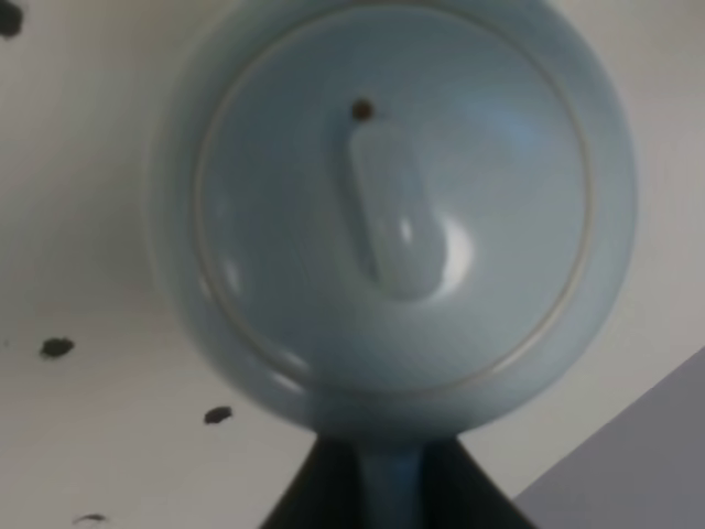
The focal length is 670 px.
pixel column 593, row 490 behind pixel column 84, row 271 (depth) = 7.2 in
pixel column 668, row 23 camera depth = 8.8 in
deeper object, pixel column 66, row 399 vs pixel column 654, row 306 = Pixel column 654, row 306
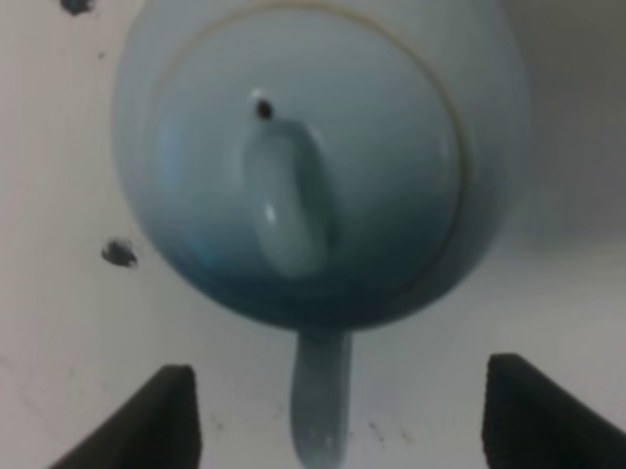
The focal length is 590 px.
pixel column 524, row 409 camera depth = 4.3 in
